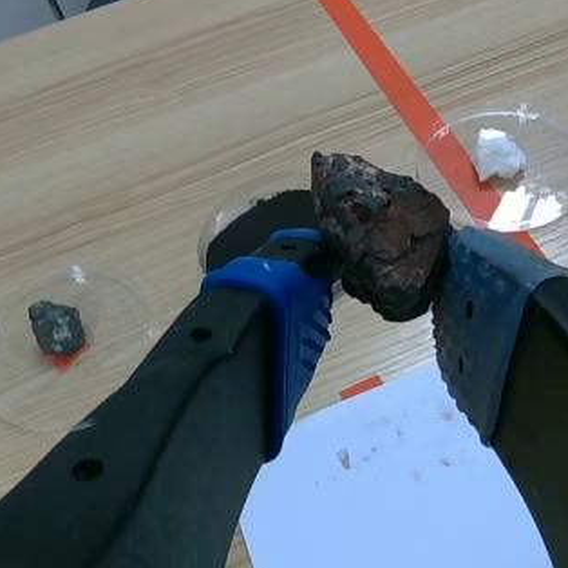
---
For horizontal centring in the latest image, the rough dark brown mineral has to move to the left.
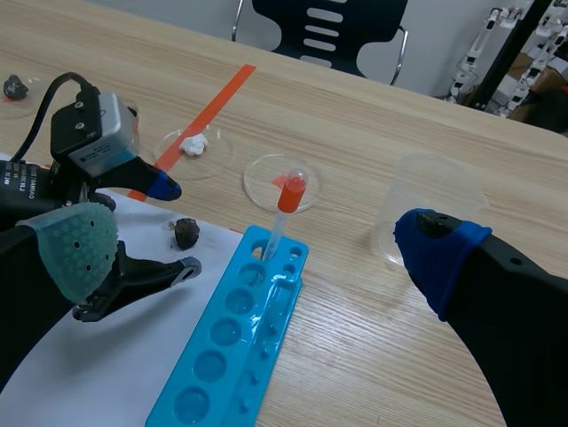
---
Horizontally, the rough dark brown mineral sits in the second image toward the left.
